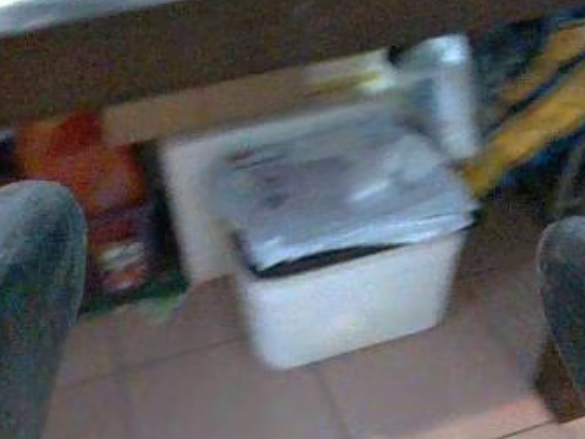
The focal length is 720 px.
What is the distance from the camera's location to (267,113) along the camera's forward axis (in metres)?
1.04

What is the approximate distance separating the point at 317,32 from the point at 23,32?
19.0 centimetres

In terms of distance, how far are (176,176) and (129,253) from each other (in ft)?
0.58

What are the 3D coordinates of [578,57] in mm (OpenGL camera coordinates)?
(368, 209, -923)

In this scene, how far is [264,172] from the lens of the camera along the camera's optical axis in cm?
98.0

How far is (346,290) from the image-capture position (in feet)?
3.18

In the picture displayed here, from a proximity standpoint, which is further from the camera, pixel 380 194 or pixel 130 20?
pixel 380 194

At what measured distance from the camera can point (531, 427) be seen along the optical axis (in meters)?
0.96

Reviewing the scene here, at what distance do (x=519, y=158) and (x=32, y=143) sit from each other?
27.75 inches

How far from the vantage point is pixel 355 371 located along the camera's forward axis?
103.9 centimetres

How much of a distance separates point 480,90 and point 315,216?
34.1cm

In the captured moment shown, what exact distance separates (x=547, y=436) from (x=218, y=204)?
1.705ft

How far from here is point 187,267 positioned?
1164mm

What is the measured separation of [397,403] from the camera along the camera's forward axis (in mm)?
997

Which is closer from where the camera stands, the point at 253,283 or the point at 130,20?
the point at 130,20

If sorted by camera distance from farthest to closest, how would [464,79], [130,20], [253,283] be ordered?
[464,79] → [253,283] → [130,20]

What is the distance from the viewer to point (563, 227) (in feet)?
0.34

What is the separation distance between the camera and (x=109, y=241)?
1099 millimetres

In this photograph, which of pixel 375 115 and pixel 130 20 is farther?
pixel 375 115

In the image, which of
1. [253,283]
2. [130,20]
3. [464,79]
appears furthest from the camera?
[464,79]

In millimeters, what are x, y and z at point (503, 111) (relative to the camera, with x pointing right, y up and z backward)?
(300, 154, -1025)

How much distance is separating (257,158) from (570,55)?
43.6cm

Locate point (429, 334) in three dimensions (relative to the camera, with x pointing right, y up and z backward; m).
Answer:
(0.202, -0.170, -1.078)
